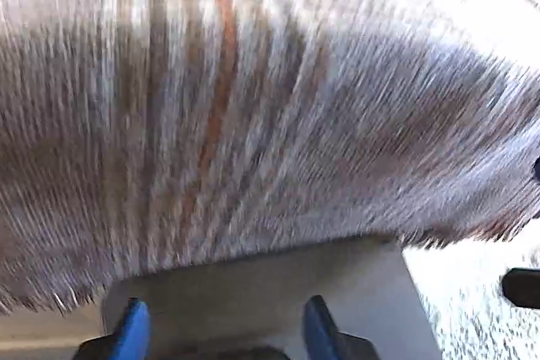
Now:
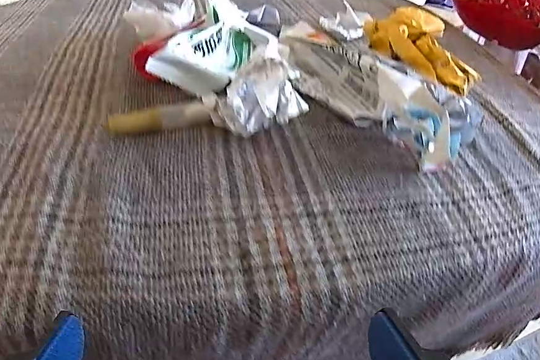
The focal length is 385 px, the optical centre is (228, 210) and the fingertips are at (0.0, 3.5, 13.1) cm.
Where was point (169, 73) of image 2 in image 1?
out of view
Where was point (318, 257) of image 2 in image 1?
out of view
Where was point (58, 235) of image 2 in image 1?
out of view
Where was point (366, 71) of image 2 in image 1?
out of view
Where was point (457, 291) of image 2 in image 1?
[472, 92]
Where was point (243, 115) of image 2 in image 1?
out of view
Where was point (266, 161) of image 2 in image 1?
out of view
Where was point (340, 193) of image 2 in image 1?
out of view
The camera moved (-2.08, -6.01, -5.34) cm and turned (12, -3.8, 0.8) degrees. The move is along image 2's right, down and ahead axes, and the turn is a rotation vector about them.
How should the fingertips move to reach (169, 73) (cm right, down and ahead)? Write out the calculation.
In image 1: out of view, so can't triangulate
Depth ~ 20.9 cm
Right of the camera ~ -3.4 cm
Down from the camera ~ -7.9 cm
From the fingertips = (right, down, depth) - fingertips = (-3.4, -7.9, 20.9) - (0.0, 3.5, 13.1) = (-3.4, -11.4, 7.8) cm
Would closing now pinch that exact spot? no
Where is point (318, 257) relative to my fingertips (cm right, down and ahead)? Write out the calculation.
In image 1: out of view, so can't triangulate
Depth ~ 15.8 cm
Right of the camera = (x - centre x) * depth / focal length = (318 - 228) * 15.8 / 385 = 3.7 cm
Down from the camera = (y - centre y) * depth / focal length = (257 - 210) * 15.8 / 385 = 1.9 cm
From the fingertips = (right, down, depth) - fingertips = (3.7, 1.9, 15.8) - (0.0, 3.5, 13.1) = (3.7, -1.6, 2.7) cm
Would closing now pinch that exact spot? no
